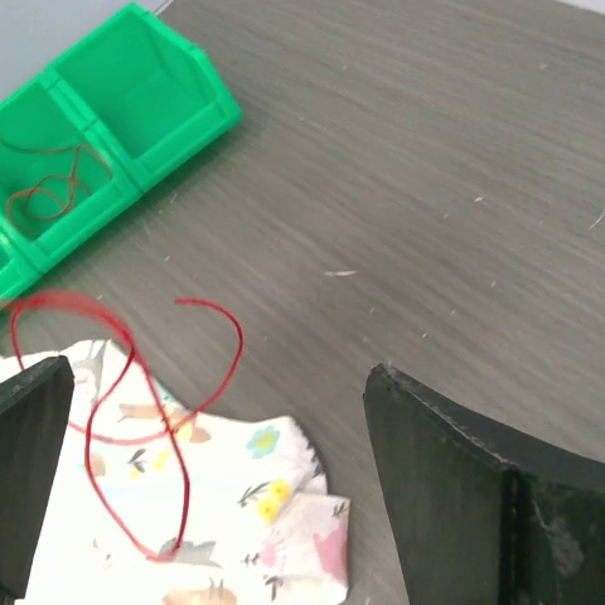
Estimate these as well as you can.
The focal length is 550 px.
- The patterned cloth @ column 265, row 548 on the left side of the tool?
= no
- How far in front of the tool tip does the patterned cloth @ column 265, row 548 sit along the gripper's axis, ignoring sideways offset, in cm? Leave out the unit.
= 1.8
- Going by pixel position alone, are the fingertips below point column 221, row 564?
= no
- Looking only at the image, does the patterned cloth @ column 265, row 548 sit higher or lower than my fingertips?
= lower
